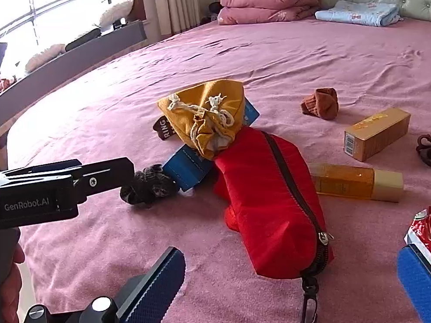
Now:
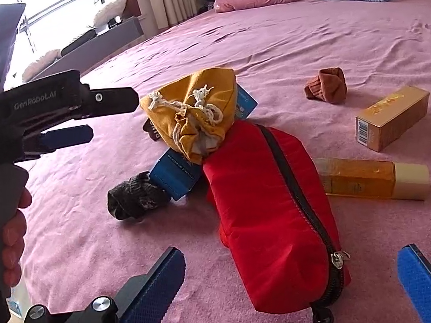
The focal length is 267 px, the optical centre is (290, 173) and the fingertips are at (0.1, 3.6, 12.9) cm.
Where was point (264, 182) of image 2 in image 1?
[266, 176]
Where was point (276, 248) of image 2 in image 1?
[276, 224]
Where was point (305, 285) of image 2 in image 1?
[298, 254]
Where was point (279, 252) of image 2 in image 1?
[278, 227]
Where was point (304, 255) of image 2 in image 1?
[297, 232]
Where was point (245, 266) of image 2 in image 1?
[250, 237]
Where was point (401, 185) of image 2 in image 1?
[379, 188]
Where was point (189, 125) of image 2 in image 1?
[206, 125]
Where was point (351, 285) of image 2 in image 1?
[334, 263]
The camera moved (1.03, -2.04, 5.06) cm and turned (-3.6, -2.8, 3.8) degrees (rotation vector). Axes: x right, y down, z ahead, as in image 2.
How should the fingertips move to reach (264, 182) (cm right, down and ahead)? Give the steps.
In image 1: (266, 176)
Lens distortion: small
Corrected for the turn = (266, 176) rotated by (3.6, 2.8, -3.8) degrees = (279, 160)
Disparity in y = 160 - 182 = -22 px
Pixels from centre = 160 - 173 = -13 px
Depth = (focal length * move down - pixels from centre * move ahead) / disparity = (267 * (-2.04) - (-13) * 5.06) / (-22) = (-544.68 - (-65.78)) / (-22) = -478.9 / (-22) = 21.8 cm
Right of the camera = (x - centre x) * depth / focal length = (264 - 290) * 21.8 / 267 = -2.1 cm
Down from the camera = (y - centre y) * depth / focal length = (182 - 173) * 21.8 / 267 = 0.7 cm
From the fingertips = (right, down, depth) - fingertips = (-2.1, 0.7, 21.8) - (0.1, 3.6, 12.9) = (-2.2, -2.9, 8.9) cm
If I closed now, would that point be between the fingertips? no
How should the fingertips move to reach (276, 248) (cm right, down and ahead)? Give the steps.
In image 1: (276, 224)
Lens distortion: small
Corrected for the turn = (276, 224) rotated by (3.6, 2.8, -3.8) degrees = (292, 207)
Disparity in y = 207 - 248 = -41 px
Pixels from centre = 207 - 173 = 34 px
Depth = (focal length * move down - pixels from centre * move ahead) / disparity = (267 * (-2.04) - 34 * 5.06) / (-41) = (-544.68 - 172.04) / (-41) = -716.72 / (-41) = 17.5 cm
Right of the camera = (x - centre x) * depth / focal length = (276 - 290) * 17.5 / 267 = -0.9 cm
Down from the camera = (y - centre y) * depth / focal length = (248 - 173) * 17.5 / 267 = 4.9 cm
From the fingertips = (right, down, depth) - fingertips = (-0.9, 4.9, 17.5) - (0.1, 3.6, 12.9) = (-1.0, 1.3, 4.6) cm
If I closed now, would that point be between the fingertips? no
